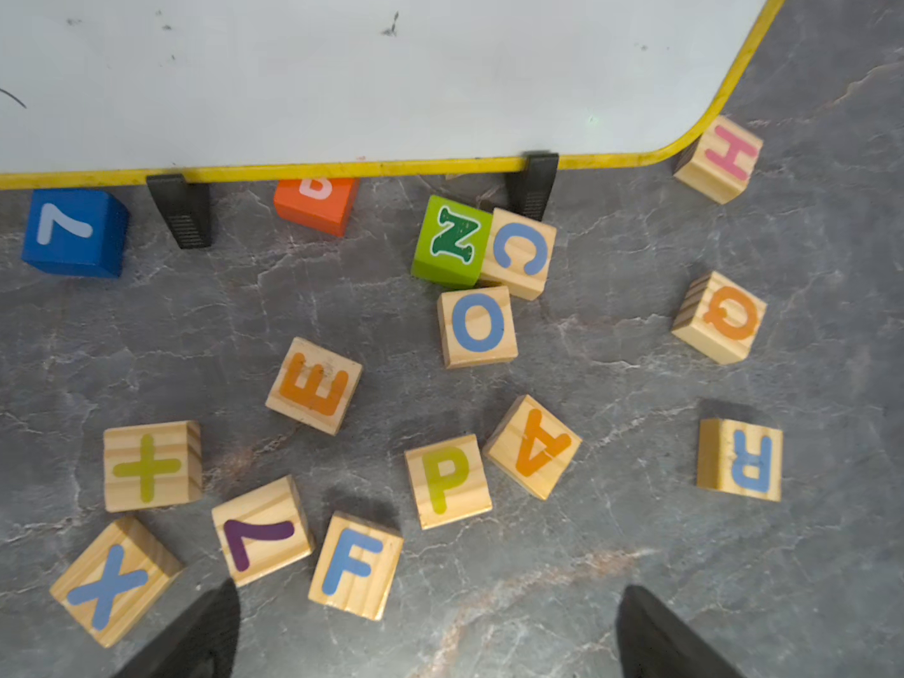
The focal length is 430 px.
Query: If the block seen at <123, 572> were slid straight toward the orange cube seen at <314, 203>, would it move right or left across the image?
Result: right
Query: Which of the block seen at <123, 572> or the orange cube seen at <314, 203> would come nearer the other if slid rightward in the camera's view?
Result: the block
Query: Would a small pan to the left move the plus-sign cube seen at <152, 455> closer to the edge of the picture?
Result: no
